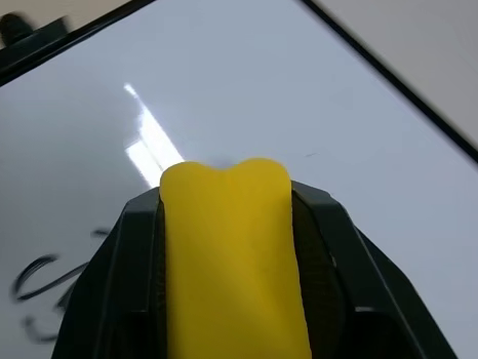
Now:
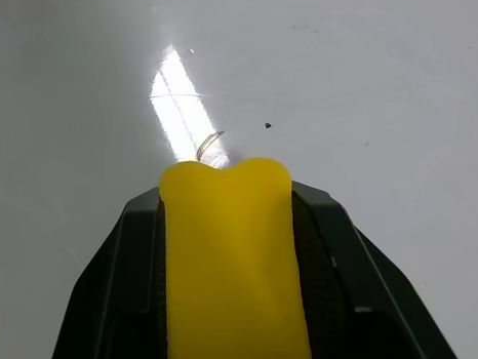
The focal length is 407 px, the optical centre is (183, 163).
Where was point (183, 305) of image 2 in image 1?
moved
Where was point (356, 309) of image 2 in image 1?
on the gripper
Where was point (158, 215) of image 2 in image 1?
on the gripper
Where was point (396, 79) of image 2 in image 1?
hidden
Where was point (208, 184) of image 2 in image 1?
moved
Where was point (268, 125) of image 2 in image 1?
hidden
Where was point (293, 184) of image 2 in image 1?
on the gripper
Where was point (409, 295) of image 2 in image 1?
on the gripper
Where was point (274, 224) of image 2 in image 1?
moved
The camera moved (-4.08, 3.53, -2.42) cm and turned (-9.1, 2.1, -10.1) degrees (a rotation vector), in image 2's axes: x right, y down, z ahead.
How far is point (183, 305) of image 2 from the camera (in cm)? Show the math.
Match in image 1: it moved, so can't triangulate
Depth ≈ 7.4 cm
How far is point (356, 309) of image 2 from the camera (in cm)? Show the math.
Match in image 1: it moves with the camera, so can't triangulate
Depth ≈ 5.9 cm
